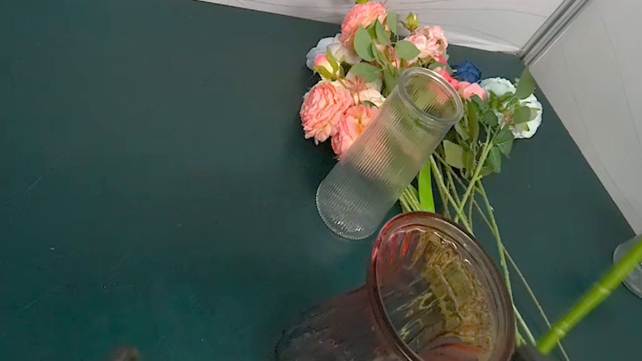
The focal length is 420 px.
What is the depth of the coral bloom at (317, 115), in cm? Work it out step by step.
True span ≈ 7.2 cm
Opposite edges: (305, 133), (339, 84)
Apparent span = √((339 - 305)² + (133 - 84)²) = 60 px
Depth = focal length · true span / apparent span = 420 · 7.2 / 60 = 50.4 cm
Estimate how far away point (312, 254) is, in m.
0.469
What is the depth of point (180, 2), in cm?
62.8
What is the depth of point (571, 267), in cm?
60.0
